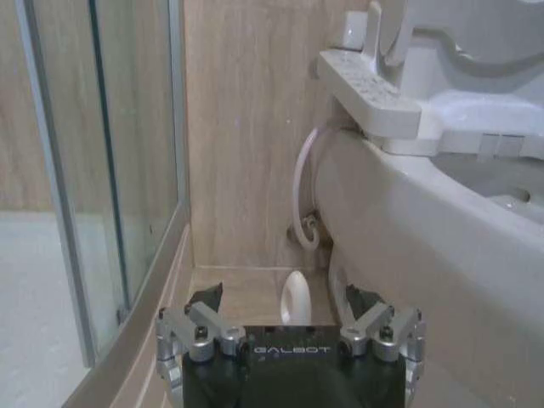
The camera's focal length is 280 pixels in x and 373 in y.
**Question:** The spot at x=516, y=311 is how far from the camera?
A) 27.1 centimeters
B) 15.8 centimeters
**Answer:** A) 27.1 centimeters

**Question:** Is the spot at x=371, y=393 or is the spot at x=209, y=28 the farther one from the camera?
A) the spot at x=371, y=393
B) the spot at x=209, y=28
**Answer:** B) the spot at x=209, y=28

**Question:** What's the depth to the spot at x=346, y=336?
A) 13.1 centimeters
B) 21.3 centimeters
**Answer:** A) 13.1 centimeters

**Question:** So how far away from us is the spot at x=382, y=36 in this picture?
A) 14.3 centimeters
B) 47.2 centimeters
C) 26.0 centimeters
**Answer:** B) 47.2 centimeters

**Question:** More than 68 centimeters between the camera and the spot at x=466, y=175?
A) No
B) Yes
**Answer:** A) No

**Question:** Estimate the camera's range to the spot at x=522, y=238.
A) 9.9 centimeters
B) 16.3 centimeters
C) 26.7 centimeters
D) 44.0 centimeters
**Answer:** C) 26.7 centimeters

